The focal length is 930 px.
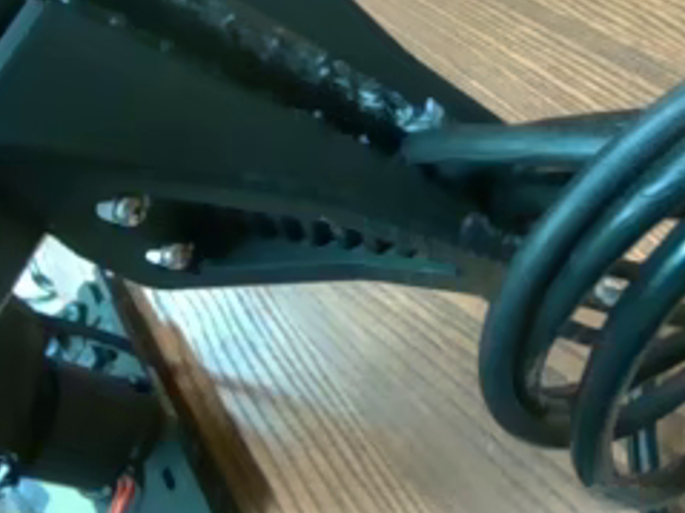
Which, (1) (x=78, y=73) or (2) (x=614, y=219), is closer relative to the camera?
(2) (x=614, y=219)

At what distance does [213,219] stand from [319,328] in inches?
13.34

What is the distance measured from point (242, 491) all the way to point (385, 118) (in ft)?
1.304

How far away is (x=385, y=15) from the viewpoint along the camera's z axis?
547mm

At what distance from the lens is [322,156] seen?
0.115 m

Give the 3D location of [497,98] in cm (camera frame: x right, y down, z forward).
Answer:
(7.7, -7.9, 45.6)

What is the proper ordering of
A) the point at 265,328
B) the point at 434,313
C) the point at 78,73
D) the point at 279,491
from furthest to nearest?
the point at 265,328, the point at 279,491, the point at 434,313, the point at 78,73

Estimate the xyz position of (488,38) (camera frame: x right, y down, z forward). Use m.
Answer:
(0.077, -0.114, 0.477)

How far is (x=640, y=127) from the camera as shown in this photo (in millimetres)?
86

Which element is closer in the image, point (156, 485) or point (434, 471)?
point (434, 471)

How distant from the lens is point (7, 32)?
11.0 centimetres

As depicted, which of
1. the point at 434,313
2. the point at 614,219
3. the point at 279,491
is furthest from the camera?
the point at 279,491

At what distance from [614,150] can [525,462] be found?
1.000ft

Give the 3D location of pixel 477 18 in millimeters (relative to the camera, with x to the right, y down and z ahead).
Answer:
(72, -128, 488)

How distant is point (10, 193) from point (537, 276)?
74 mm

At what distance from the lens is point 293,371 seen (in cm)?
49.1

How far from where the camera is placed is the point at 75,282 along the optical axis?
0.615 m

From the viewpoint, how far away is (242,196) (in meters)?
0.116

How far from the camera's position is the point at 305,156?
0.114 m

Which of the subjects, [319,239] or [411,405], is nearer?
[319,239]

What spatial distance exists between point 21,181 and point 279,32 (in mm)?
38

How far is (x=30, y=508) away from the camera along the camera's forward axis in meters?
2.332

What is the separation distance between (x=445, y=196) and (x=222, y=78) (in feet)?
0.104
